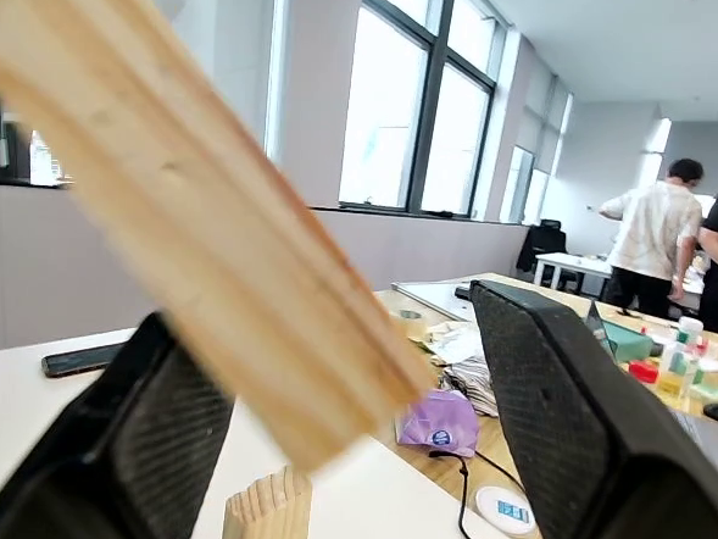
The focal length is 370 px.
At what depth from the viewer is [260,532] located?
6.24 inches

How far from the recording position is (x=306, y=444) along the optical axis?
0.242ft

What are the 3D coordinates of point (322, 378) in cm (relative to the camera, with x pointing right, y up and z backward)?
(-0.8, -2.3, -7.6)

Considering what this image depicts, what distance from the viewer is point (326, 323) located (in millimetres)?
78

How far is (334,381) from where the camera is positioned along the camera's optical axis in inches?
3.03

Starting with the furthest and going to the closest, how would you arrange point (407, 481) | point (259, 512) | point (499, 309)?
point (407, 481) → point (259, 512) → point (499, 309)

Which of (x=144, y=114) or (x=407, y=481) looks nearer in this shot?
(x=144, y=114)

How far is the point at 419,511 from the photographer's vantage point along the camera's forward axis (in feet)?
1.468

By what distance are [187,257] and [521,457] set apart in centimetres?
7.9

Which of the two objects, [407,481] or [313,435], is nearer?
[313,435]

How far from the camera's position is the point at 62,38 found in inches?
2.73

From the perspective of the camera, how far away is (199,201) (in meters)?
0.072

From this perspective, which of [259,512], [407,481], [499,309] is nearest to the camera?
[499,309]

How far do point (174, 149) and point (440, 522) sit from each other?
50.4cm

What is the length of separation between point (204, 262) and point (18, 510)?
42 millimetres

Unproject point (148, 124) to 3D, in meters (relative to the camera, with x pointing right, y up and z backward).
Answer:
(-0.040, 0.028, -0.072)

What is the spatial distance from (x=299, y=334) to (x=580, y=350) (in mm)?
52

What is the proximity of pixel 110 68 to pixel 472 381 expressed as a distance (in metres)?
0.779

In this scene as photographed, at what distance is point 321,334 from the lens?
0.254 ft

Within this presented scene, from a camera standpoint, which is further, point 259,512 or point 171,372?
point 259,512

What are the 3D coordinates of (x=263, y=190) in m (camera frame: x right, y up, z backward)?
(-0.020, 0.016, -0.077)

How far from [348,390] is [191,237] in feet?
0.144

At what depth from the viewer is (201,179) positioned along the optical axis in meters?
0.073
